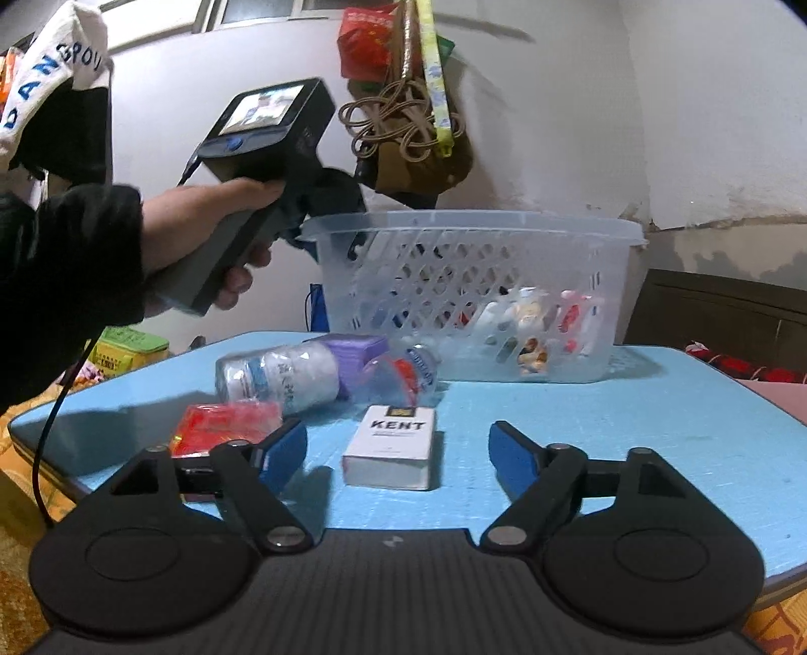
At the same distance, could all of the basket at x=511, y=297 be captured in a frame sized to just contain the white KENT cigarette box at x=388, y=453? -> no
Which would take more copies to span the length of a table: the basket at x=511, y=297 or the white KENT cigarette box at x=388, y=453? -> the white KENT cigarette box
